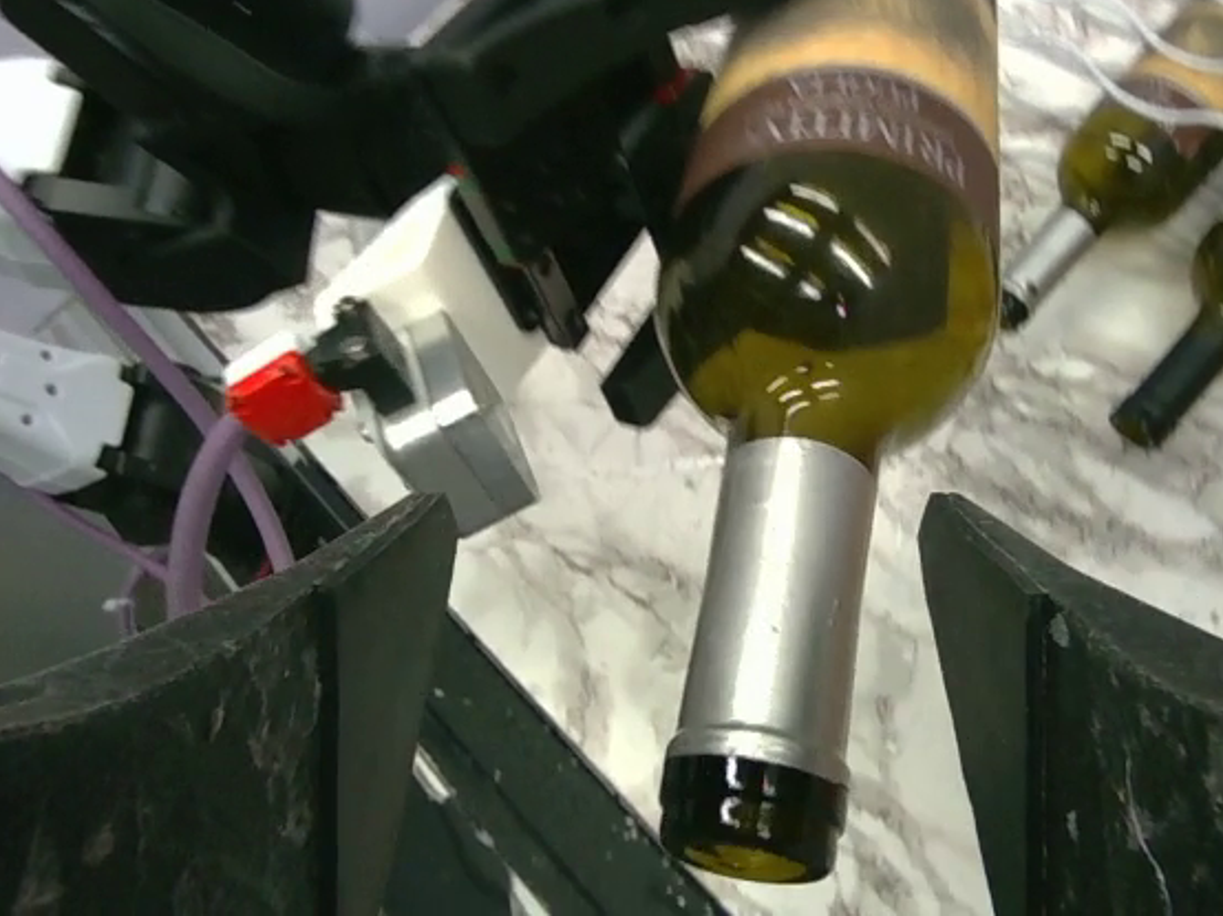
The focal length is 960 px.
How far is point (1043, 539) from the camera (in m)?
0.498
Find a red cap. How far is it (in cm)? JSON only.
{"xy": [281, 402], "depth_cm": 20.1}
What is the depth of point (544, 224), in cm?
24.5
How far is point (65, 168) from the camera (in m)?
0.293
